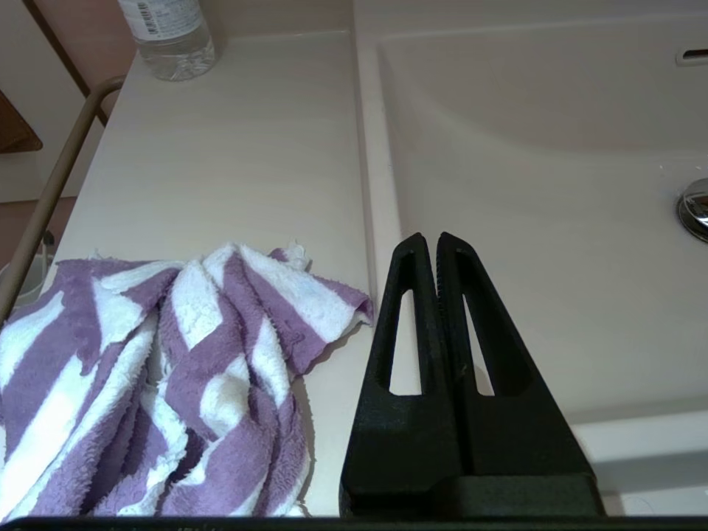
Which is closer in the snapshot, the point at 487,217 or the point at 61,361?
the point at 61,361

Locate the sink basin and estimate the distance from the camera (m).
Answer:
(580, 309), 0.337 m

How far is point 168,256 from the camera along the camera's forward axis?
335 millimetres

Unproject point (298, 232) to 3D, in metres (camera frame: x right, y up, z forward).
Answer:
(-0.038, 0.023, 0.340)

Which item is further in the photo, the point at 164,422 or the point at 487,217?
the point at 487,217

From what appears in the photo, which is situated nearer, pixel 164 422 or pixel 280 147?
pixel 164 422

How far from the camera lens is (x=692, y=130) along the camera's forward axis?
1.384 ft

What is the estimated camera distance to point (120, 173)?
39.4 centimetres

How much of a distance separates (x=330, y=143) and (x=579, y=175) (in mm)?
223

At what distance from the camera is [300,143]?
40.0 centimetres

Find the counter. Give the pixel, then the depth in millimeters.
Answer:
(227, 162), 393 millimeters

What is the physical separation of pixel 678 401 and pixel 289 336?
0.819 feet

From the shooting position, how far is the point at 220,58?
0.49 metres

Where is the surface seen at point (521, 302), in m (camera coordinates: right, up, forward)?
(0.121, -0.026, 0.340)

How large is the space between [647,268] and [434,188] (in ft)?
0.58

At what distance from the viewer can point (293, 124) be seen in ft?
1.36

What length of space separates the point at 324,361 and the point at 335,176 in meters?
0.16

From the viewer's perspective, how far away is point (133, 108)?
448 millimetres

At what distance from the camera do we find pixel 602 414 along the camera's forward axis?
0.936ft
